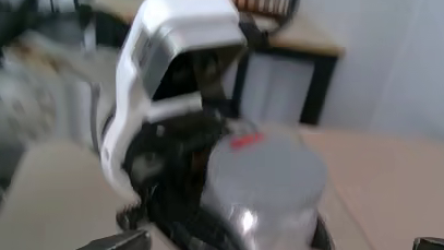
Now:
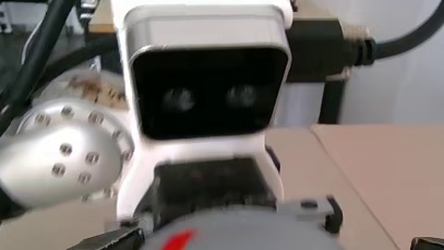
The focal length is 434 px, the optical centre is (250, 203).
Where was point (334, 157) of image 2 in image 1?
hidden
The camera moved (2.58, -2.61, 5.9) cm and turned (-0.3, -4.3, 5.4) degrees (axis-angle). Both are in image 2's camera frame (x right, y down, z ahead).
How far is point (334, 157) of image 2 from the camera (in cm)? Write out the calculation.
Match in image 1: hidden, so can't triangulate
Estimated depth ≈ 60.5 cm
